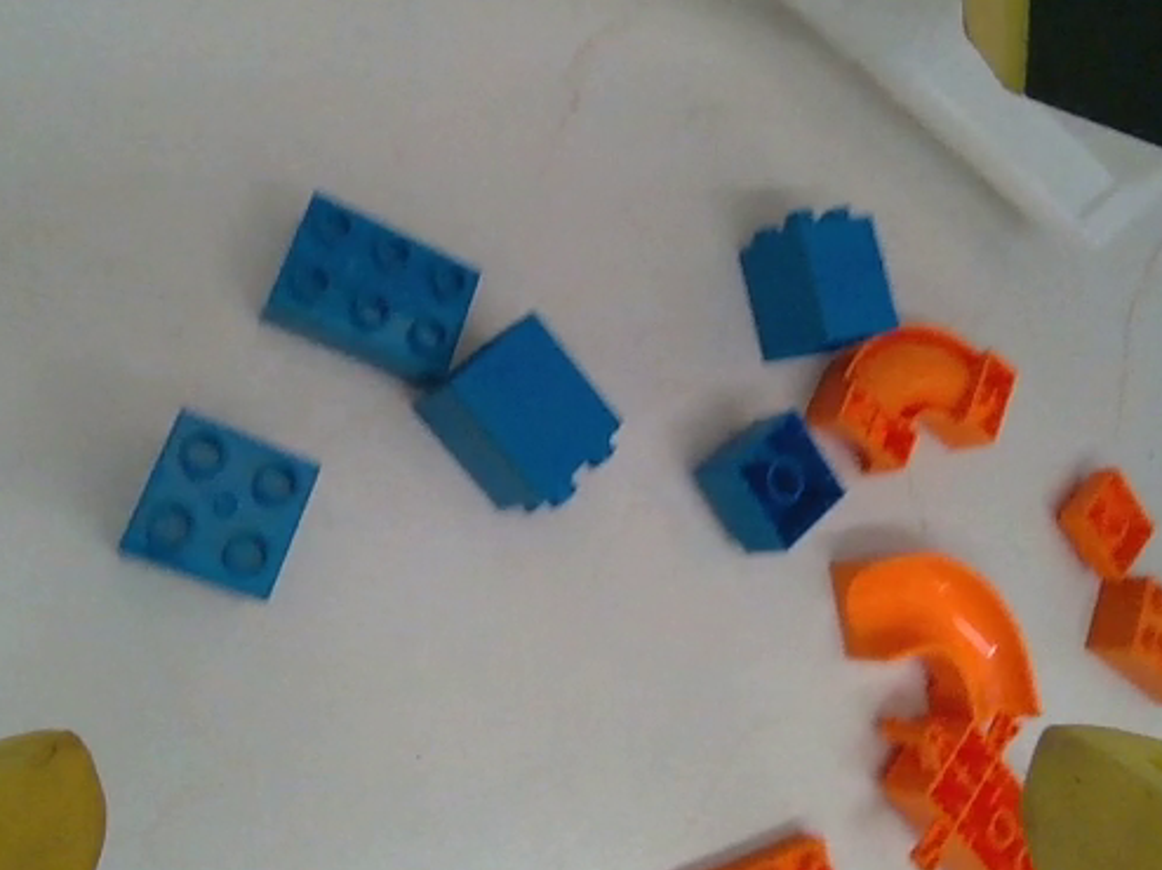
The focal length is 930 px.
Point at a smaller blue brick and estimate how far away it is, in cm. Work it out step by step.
Pixel: (222, 504)
Endpoints: (149, 478), (293, 538)
Apparent span = sqrt((293 - 149)**2 + (538 - 478)**2) = 156 px
True span ~ 3.1 cm
Distance from the camera = focal length * true span / apparent span = 930 * 3.1 / 156 = 18.5 cm
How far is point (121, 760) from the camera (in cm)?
20.9
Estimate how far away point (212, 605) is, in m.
0.223
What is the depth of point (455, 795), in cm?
24.0
